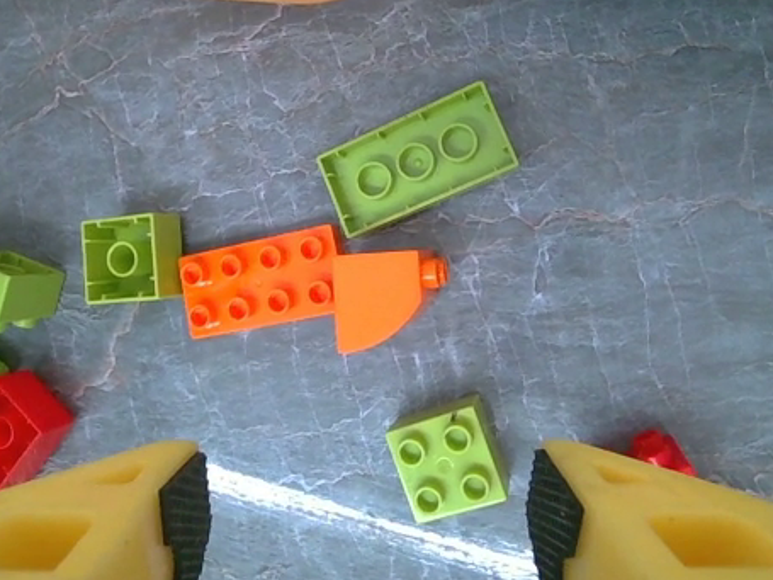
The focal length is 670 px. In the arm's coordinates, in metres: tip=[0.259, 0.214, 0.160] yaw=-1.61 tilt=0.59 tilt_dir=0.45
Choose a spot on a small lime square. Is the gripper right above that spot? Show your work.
Small lime square: at (449, 458)
Spot straight below the gripper: (490, 345)
Gap right in the image ~ -0.012 m
Gap up in the image ~ -0.034 m
Image right, in the arm's axes = (cos(yaw), sin(yaw)) = (cos(-1.61), sin(-1.61)) = (-0.039, -0.999)
Image up, in the arm's axes = (-sin(yaw), cos(yaw)) = (0.999, -0.039)
Move = gap right * image right + gap up * image up = -0.012 * (-0.039, -0.999) + (-0.034) * (0.999, -0.039) = (-0.033, 0.013) m
Target = tip + move = (0.259, 0.214) + (-0.033, 0.013) = (0.226, 0.227) m
Distance to move = sqrt((-0.033)**2 + 0.013**2) = 0.035 m
Lined up (within 0.02 m)? 0.035 >= 0.02, so no
